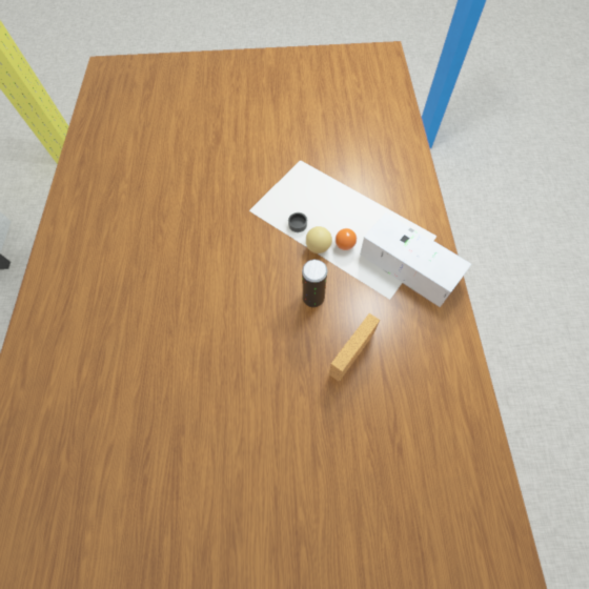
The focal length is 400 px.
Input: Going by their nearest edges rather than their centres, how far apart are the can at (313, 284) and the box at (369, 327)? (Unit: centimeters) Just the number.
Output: 10.9
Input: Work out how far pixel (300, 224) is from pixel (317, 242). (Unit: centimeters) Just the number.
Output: 11.2
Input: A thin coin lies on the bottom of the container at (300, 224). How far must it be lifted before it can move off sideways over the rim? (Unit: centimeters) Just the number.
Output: 1.5
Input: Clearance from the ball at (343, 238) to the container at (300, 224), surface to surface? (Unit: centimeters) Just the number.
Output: 8.3
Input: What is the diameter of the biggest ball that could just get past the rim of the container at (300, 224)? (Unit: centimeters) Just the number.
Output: 4.2
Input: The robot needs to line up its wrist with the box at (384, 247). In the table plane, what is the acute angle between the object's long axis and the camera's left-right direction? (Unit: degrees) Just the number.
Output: 40
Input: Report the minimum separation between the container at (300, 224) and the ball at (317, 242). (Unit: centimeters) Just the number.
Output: 3.0
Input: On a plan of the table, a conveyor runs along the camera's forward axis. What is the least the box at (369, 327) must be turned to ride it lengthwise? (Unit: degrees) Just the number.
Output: 40
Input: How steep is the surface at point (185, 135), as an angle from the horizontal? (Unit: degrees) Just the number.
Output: 0
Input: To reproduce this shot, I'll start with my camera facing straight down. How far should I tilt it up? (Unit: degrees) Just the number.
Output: 27
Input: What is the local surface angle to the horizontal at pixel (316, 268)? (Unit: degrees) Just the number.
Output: 0
